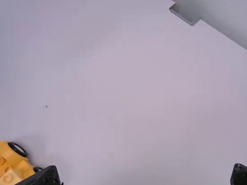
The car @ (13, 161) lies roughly 204 mm from the fingertips.
